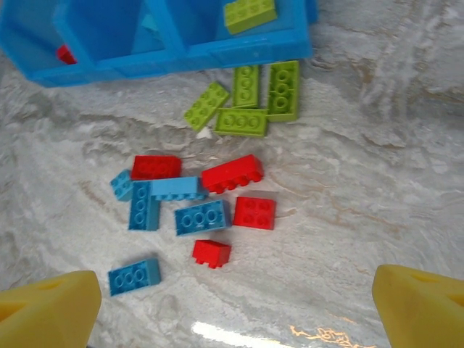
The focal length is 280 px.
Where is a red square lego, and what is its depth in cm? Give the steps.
Pixel: (254, 212)
Edge pixels: (234, 210), (274, 215)
Apparent size = sqrt((274 - 234)^2 + (215 - 210)^2) = 40 px
True size ≈ 4.4 cm
Depth = focal length * true size / apparent size = 280 * 4.4 / 40 = 30.8 cm
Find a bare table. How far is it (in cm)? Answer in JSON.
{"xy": [236, 297], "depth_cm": 30.9}
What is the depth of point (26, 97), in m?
0.56
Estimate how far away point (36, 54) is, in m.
0.46
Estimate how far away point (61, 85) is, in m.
0.47
